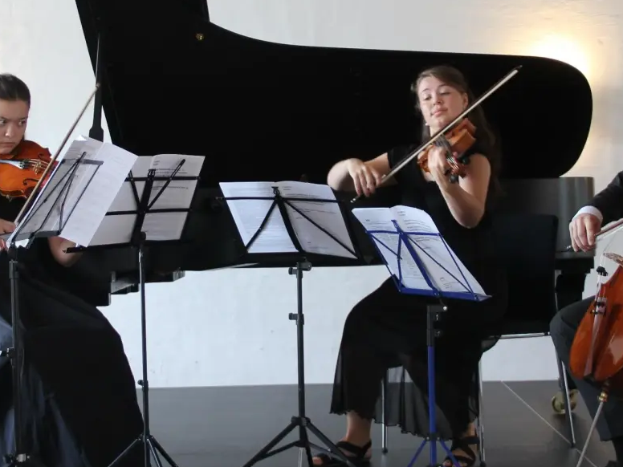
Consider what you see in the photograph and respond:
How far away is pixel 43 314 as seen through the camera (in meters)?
2.48

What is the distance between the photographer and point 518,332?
3094 millimetres

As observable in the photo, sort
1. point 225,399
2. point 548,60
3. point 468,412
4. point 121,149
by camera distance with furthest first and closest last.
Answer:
1. point 225,399
2. point 548,60
3. point 468,412
4. point 121,149

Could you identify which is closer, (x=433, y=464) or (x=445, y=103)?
(x=433, y=464)

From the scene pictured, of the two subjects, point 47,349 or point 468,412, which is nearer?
point 47,349

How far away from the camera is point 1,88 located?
8.09 feet

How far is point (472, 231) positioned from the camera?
280 centimetres

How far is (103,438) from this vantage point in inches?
96.2

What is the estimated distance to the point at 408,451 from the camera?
318 cm

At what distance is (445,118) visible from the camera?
276cm

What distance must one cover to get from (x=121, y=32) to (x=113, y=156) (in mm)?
790

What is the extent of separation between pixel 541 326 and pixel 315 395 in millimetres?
1650

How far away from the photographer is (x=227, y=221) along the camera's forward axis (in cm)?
267

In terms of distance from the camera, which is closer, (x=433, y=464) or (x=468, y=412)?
(x=433, y=464)

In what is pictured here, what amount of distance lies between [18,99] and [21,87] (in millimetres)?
39

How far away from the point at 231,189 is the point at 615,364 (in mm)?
994

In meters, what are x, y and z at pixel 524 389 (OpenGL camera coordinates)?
(1.03, -0.76, -4.65)

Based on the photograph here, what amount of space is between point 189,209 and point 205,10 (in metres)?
0.71

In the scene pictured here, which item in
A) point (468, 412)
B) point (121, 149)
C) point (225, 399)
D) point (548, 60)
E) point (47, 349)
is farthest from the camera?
point (225, 399)

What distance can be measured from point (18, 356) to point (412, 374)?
1186 millimetres

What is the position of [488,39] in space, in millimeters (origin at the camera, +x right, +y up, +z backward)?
(922, 1016, -4908)

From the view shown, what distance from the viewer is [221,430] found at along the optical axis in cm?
369

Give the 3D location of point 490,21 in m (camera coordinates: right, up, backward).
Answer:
(0.93, 1.11, -4.91)
